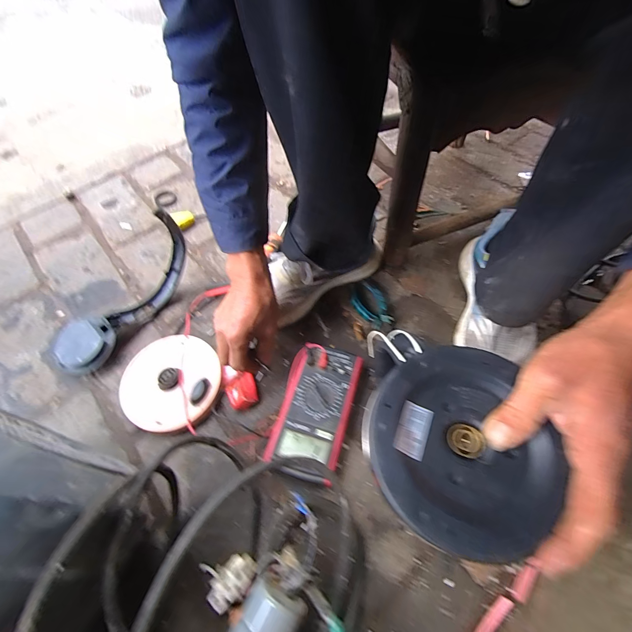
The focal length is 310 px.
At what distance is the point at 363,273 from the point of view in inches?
21.79

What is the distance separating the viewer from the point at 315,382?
447 mm

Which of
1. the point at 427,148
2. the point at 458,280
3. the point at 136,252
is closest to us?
the point at 427,148

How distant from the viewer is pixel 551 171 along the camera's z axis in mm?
274

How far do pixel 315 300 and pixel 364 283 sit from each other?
95mm

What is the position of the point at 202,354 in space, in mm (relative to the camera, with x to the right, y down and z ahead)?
(-178, 60, 489)

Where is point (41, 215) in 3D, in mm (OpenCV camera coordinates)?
(-632, -232, 722)

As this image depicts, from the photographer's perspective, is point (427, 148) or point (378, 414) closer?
point (378, 414)

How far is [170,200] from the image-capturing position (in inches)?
28.32

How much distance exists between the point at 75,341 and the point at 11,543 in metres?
0.35

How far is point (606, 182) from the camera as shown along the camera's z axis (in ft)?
0.75

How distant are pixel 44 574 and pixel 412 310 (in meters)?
0.52

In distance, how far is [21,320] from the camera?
22.48 inches

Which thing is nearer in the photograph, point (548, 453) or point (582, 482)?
point (582, 482)

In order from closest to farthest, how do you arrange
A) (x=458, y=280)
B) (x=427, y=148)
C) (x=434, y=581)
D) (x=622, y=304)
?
(x=622, y=304)
(x=434, y=581)
(x=427, y=148)
(x=458, y=280)

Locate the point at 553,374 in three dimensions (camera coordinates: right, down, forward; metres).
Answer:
(0.163, 0.040, 0.215)

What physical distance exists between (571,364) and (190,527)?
0.31 metres

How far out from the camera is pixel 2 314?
1.918 ft

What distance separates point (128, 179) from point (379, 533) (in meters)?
0.89

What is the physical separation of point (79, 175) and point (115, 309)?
0.48 m

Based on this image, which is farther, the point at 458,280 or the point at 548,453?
the point at 458,280

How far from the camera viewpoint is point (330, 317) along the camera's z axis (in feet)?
1.75

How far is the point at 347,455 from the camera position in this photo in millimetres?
423
